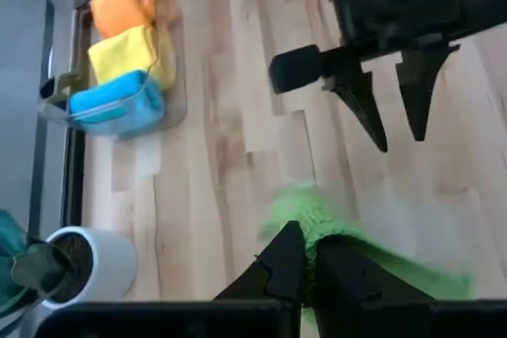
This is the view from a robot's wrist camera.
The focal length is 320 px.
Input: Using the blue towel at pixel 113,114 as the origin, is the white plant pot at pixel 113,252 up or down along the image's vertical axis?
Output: down
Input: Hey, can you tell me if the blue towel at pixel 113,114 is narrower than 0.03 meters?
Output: no
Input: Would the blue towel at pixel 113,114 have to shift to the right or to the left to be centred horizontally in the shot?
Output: right
